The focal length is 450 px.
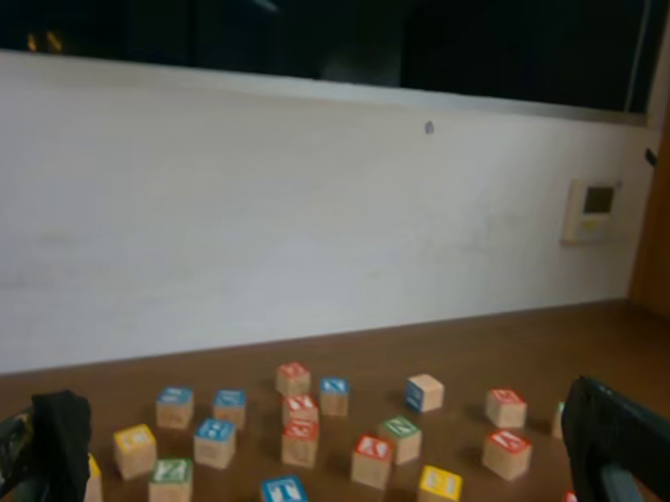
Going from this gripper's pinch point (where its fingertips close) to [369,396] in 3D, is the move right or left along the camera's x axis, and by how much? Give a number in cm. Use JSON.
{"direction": "right", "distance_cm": 4.7}

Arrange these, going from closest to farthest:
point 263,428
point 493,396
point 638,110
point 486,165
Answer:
point 263,428
point 493,396
point 486,165
point 638,110

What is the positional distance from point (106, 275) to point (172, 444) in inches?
9.38

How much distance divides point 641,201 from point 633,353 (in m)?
0.392

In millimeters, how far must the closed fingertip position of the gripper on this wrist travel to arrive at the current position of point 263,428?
426

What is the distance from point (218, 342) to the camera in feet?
2.144

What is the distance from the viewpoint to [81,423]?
3.29 inches

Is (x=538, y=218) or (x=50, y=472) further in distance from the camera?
(x=538, y=218)

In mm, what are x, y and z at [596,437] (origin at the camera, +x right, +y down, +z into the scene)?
(45, 32, 80)

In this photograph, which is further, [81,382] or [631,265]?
[631,265]

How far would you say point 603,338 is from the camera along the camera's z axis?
2.652 feet

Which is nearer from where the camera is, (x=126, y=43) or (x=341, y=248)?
(x=126, y=43)

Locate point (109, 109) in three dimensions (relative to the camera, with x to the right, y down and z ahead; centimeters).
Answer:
(-26.8, -16.8, 52.2)

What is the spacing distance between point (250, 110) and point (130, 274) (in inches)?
10.46

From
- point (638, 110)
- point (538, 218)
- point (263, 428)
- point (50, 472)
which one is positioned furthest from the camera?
point (638, 110)

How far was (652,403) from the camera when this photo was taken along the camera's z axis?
1.975ft

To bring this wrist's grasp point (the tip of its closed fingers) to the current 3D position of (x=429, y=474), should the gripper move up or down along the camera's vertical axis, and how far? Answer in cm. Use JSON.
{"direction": "down", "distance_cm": 15.9}

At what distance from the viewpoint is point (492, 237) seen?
833 millimetres

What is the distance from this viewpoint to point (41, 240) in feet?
1.709

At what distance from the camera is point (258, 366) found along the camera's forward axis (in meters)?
0.616

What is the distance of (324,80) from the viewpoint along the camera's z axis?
0.686 meters

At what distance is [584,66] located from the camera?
892mm

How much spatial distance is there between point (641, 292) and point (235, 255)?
897mm

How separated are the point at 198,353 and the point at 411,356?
0.311 metres

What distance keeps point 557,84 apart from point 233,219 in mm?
675

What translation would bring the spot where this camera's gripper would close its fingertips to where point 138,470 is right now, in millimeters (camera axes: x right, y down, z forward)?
(-173, 166, 306)

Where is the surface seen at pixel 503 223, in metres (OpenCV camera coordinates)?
(0.303, -0.049, 0.836)
